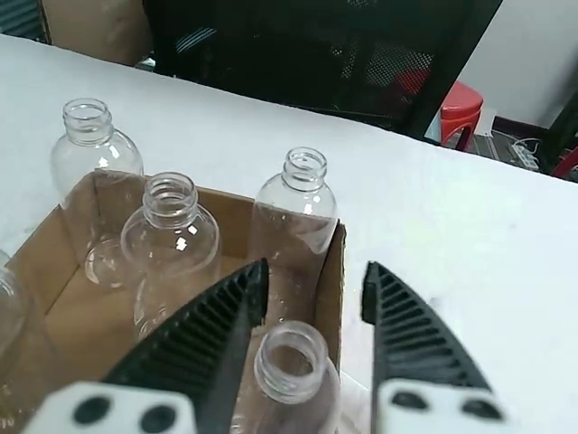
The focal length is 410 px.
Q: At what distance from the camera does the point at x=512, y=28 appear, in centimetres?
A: 189.5
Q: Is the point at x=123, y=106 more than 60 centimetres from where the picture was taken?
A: no
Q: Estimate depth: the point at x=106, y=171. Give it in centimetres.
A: 19.2
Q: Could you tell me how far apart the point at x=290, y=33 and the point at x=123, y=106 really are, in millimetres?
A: 237
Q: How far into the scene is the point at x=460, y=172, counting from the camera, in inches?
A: 16.9
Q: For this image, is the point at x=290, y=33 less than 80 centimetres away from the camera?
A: yes
